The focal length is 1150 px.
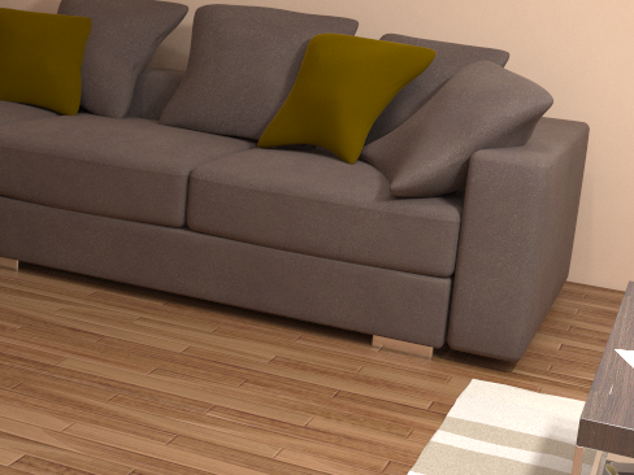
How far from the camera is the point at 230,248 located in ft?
14.0

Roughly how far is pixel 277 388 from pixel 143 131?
1.51 metres

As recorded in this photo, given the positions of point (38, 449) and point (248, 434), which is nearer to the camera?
point (38, 449)

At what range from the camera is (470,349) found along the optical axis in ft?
13.3

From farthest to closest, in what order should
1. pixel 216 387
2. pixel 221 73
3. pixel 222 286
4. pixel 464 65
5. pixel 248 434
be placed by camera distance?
1. pixel 221 73
2. pixel 464 65
3. pixel 222 286
4. pixel 216 387
5. pixel 248 434

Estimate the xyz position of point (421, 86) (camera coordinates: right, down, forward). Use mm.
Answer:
(418, -609, 4649)

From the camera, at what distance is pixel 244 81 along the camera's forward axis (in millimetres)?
4894

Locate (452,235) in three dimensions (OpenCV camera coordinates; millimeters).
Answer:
(461, -8, 3989)

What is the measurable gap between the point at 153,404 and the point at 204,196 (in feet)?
3.38

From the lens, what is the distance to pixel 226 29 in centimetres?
501

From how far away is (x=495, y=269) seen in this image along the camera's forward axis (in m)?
3.96

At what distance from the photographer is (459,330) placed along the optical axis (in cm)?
404

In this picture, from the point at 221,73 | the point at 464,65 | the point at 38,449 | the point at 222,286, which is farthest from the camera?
the point at 221,73

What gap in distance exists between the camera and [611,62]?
5.10m

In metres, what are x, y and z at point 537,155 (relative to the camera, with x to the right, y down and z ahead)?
(0.74, -0.28, 3.96)

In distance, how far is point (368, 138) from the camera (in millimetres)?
4790

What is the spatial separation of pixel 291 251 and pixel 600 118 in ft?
5.74

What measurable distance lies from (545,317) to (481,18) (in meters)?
1.51

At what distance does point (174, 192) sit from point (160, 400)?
1.04m

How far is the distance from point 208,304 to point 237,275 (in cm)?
25

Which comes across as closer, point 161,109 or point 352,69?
point 352,69

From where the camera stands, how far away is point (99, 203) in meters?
4.40

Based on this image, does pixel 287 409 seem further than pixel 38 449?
Yes
